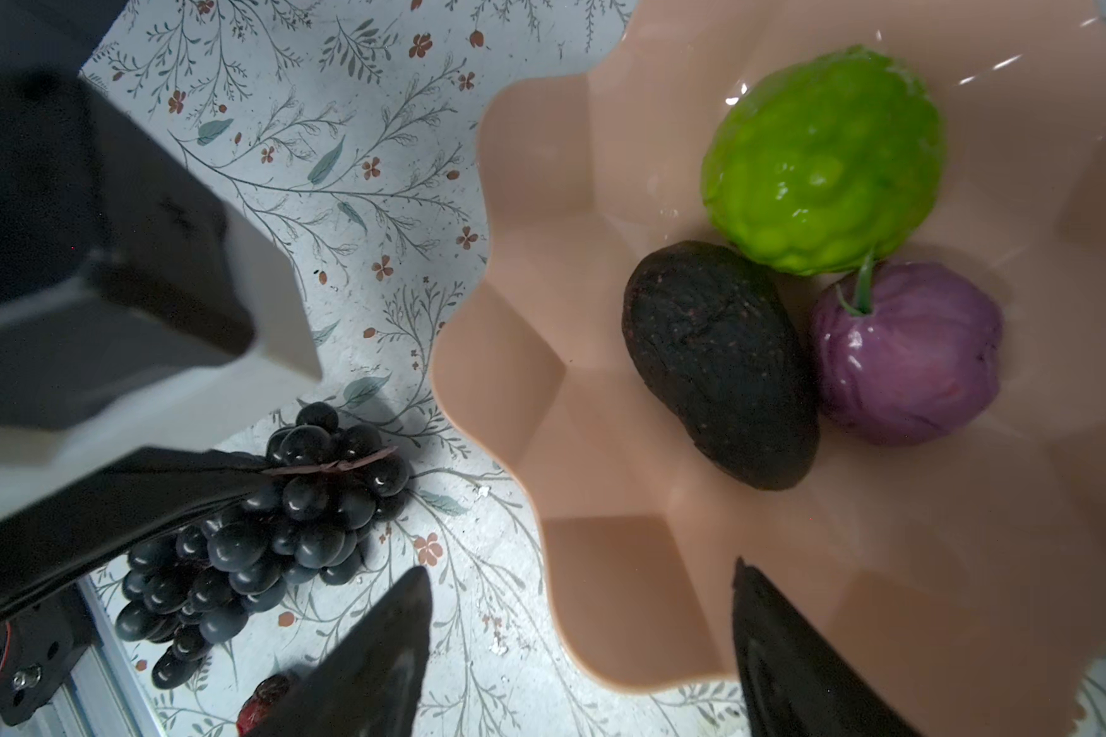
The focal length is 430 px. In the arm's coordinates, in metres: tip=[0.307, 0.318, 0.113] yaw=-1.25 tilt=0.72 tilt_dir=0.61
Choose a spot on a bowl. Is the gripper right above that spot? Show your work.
Bowl: at (969, 556)
Spot straight below the gripper: (620, 537)
Gap right in the picture ~ 0.108 m
Gap up in the picture ~ -0.002 m
Picture right, in the arm's axes = (cos(yaw), sin(yaw)) = (cos(-1.25), sin(-1.25)) = (0.315, -0.949)
Picture up, in the arm's axes = (-sin(yaw), cos(yaw)) = (0.949, 0.315)
Move = gap right * picture right + gap up * picture up = 0.108 * (0.315, -0.949) + (-0.002) * (0.949, 0.315) = (0.032, -0.103) m
New position = tip + move = (0.307, 0.318) + (0.032, -0.103) = (0.339, 0.215) m
Distance to move = sqrt(0.032**2 + (-0.103)**2) = 0.108 m
Lined up (within 0.02 m)? 0.108 >= 0.02, so no
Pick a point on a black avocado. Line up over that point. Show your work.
Black avocado: at (721, 359)
Spot straight below the gripper: (620, 537)
Gap right in the picture ~ 0.036 m
Gap up in the picture ~ 0.055 m
Picture right, in the arm's axes = (cos(yaw), sin(yaw)) = (cos(-1.25), sin(-1.25)) = (0.315, -0.949)
Picture up, in the arm's axes = (-sin(yaw), cos(yaw)) = (0.949, 0.315)
Move = gap right * picture right + gap up * picture up = 0.036 * (0.315, -0.949) + 0.055 * (0.949, 0.315) = (0.064, -0.017) m
New position = tip + move = (0.307, 0.318) + (0.064, -0.017) = (0.371, 0.301) m
Distance to move = sqrt(0.064**2 + (-0.017)**2) = 0.066 m
Lined up to begin with (within 0.02 m)? 0.066 >= 0.02, so no
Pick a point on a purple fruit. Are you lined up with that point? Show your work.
Purple fruit: at (906, 356)
Spot straight below the gripper: (620, 537)
Gap right in the picture ~ 0.088 m
Gap up in the picture ~ 0.054 m
Picture right, in the arm's axes = (cos(yaw), sin(yaw)) = (cos(-1.25), sin(-1.25)) = (0.315, -0.949)
Picture up, in the arm's axes = (-sin(yaw), cos(yaw)) = (0.949, 0.315)
Move = gap right * picture right + gap up * picture up = 0.088 * (0.315, -0.949) + 0.054 * (0.949, 0.315) = (0.079, -0.067) m
New position = tip + move = (0.307, 0.318) + (0.079, -0.067) = (0.386, 0.251) m
Distance to move = sqrt(0.079**2 + (-0.067)**2) = 0.104 m
Lined up (within 0.02 m)? 0.104 >= 0.02, so no
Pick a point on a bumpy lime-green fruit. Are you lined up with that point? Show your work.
Bumpy lime-green fruit: at (822, 165)
Spot straight below the gripper: (620, 537)
Gap right in the picture ~ 0.066 m
Gap up in the picture ~ 0.103 m
Picture right, in the arm's axes = (cos(yaw), sin(yaw)) = (cos(-1.25), sin(-1.25)) = (0.315, -0.949)
Picture up, in the arm's axes = (-sin(yaw), cos(yaw)) = (0.949, 0.315)
Move = gap right * picture right + gap up * picture up = 0.066 * (0.315, -0.949) + 0.103 * (0.949, 0.315) = (0.119, -0.030) m
New position = tip + move = (0.307, 0.318) + (0.119, -0.030) = (0.426, 0.288) m
Distance to move = sqrt(0.119**2 + (-0.030)**2) = 0.123 m
Lined up (within 0.02 m)? 0.123 >= 0.02, so no
